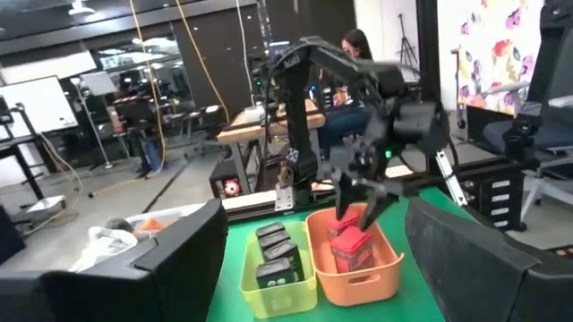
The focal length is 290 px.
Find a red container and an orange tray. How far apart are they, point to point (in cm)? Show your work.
Red container: at (351, 245), depth ≈ 51.3 cm
Orange tray: at (369, 285), depth ≈ 44.9 cm
Offset in the image plane ≈ 4.7 cm
Depth offset = 51.3 - 44.9 = 6.4 cm
Straight-line distance = √(offset in the image plane² + depth offset²) = √(4.7² + 6.4²) = 7.9 cm
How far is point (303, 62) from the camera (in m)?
0.594
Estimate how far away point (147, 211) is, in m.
3.209
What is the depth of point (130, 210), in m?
3.310
